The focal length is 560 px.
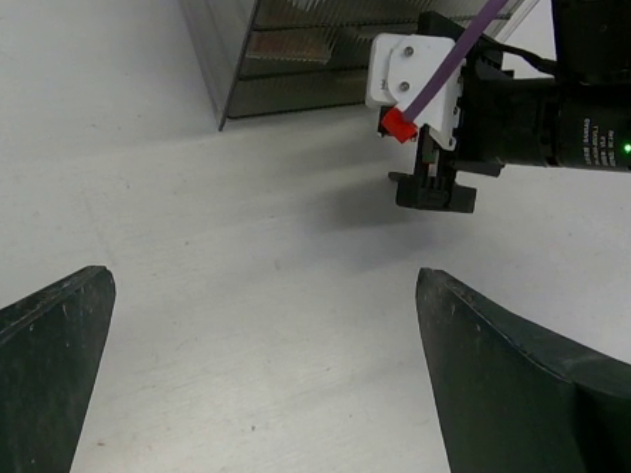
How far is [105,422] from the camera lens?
0.338 metres

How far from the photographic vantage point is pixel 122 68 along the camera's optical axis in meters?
0.459

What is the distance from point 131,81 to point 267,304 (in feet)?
0.725

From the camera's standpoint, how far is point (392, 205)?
0.483 m

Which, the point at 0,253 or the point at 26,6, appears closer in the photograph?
the point at 0,253

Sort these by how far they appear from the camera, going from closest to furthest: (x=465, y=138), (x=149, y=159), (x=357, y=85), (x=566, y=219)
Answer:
(x=465, y=138)
(x=149, y=159)
(x=357, y=85)
(x=566, y=219)

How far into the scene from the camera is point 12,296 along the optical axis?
352 mm

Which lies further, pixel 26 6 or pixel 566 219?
pixel 566 219

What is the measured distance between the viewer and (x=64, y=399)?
0.118 metres

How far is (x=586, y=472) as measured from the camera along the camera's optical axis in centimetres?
6.8

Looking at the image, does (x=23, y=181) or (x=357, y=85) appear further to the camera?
(x=357, y=85)

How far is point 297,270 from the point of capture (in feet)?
1.403

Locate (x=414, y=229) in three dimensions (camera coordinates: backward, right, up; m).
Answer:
(-0.480, 0.083, 0.006)

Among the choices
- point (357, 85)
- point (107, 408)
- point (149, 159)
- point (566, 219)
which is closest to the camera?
point (107, 408)

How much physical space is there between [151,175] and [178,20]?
0.172 metres

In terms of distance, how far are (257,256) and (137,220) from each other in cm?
9.3

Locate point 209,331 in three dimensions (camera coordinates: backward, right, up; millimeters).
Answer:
(-384, -73, -66)

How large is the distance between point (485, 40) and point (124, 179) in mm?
281

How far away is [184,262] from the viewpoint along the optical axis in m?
0.401

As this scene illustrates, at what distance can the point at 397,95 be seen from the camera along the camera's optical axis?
0.321 meters

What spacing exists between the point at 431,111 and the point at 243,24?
14.3cm

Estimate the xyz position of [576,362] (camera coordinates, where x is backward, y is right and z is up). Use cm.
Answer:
(-8.6, 3.9, -1.9)

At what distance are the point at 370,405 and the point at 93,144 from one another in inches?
11.17
